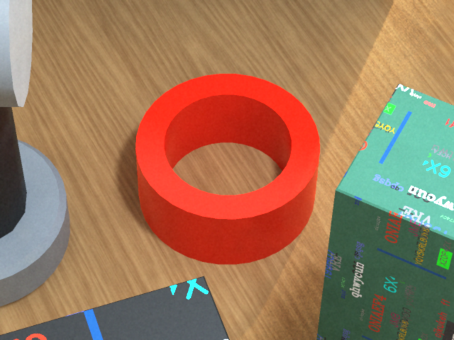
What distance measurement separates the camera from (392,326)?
0.672 meters

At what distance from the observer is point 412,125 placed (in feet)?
2.075

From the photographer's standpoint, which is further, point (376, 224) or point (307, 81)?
point (307, 81)

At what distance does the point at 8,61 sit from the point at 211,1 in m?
0.326

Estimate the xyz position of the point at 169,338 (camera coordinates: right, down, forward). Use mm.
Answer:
(-25, 74, 613)

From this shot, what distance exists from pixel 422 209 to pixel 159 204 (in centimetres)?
24.5

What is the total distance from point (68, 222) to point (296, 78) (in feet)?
0.627

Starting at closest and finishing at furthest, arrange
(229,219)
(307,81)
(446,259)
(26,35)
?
(446,259)
(26,35)
(229,219)
(307,81)

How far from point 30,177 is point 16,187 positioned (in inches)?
1.61

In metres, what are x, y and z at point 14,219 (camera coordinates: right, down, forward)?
(-0.122, 0.028, 0.804)

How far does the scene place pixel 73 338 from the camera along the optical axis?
61.3cm

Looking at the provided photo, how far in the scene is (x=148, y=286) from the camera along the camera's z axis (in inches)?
32.57

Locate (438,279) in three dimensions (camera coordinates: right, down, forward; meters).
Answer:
(0.094, 0.049, 0.624)

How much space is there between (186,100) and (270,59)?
10.5 cm

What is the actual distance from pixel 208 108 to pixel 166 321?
0.870ft

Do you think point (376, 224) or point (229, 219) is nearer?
point (376, 224)

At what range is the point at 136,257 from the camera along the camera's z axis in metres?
0.839

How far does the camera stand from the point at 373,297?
66.0 cm

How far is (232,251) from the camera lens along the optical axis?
2.709 feet

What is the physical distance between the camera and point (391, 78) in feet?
3.039

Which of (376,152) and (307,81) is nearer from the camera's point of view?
(376,152)

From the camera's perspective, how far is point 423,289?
2.083 feet

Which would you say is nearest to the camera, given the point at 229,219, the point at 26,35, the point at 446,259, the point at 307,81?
the point at 446,259
